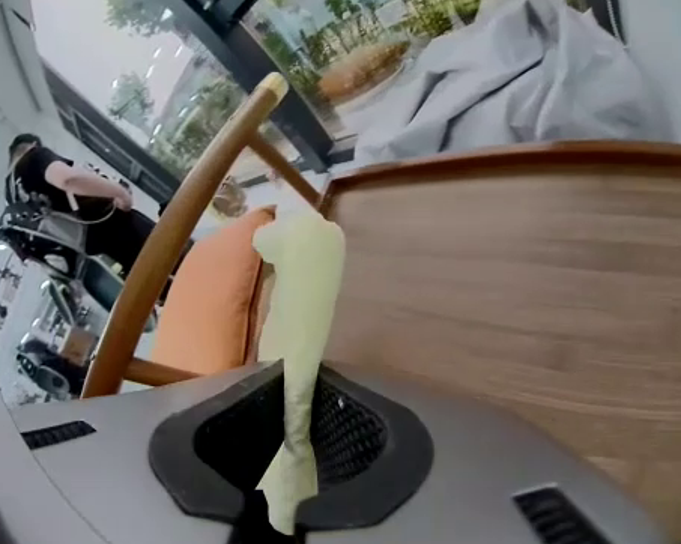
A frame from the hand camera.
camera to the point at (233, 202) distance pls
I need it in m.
1.028 meters
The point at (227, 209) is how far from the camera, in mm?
1029 millimeters
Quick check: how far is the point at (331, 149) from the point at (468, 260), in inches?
31.8 inches
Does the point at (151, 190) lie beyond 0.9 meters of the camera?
yes
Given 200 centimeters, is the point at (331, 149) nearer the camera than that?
yes
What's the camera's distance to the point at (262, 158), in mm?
197 millimeters
